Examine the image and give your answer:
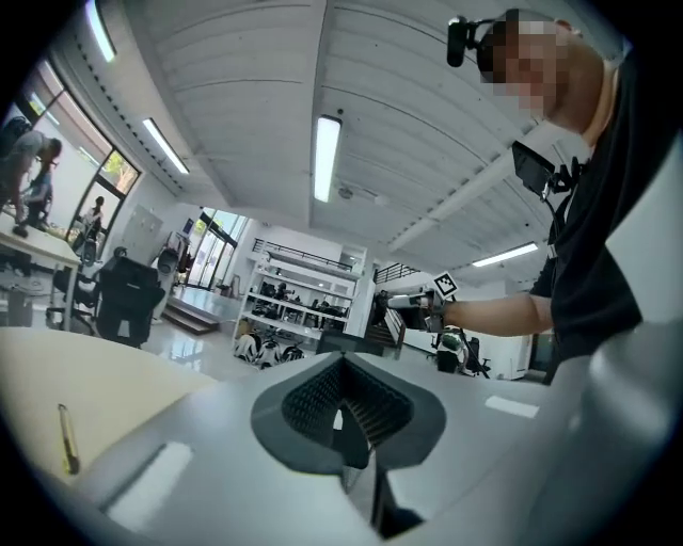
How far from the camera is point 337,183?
2.220m

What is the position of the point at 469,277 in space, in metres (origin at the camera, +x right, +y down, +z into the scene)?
(3.619, 0.127, 3.820)

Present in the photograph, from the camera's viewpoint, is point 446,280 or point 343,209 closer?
point 446,280

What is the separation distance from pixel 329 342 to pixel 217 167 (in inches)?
132.06

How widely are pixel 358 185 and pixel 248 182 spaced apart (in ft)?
6.619

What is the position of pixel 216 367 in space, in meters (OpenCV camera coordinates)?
(-1.614, 1.226, 1.597)

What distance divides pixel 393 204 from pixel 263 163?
6.856ft

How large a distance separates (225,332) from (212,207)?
114.13 inches

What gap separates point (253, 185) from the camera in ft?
8.299

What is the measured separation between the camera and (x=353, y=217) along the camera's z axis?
9.755 feet

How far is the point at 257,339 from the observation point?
2259 millimetres

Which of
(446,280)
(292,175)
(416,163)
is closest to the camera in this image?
(446,280)

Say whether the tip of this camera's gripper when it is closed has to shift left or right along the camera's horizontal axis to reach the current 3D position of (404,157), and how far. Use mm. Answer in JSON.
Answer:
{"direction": "right", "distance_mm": 721}

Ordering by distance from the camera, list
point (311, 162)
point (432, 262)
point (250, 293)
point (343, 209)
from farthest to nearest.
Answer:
point (432, 262) > point (343, 209) > point (250, 293) > point (311, 162)

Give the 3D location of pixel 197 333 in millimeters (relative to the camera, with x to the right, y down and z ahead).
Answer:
(-2481, 1048, 2155)

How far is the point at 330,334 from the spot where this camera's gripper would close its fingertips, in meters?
1.148

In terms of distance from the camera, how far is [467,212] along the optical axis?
1.945 m

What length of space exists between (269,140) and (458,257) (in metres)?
4.215

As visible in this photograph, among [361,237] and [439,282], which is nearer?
[439,282]

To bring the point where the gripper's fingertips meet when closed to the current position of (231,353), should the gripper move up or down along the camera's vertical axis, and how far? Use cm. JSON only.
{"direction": "down", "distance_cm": 124.4}

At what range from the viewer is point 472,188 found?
4.671 feet

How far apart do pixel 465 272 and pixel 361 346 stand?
13.253 feet

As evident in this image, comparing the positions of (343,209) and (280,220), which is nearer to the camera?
(343,209)

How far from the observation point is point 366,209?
2652mm

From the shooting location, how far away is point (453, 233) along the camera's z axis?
2513 millimetres

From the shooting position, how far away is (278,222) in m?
3.353

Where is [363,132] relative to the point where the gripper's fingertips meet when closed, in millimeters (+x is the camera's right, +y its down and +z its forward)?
(232, -1534, 1250)
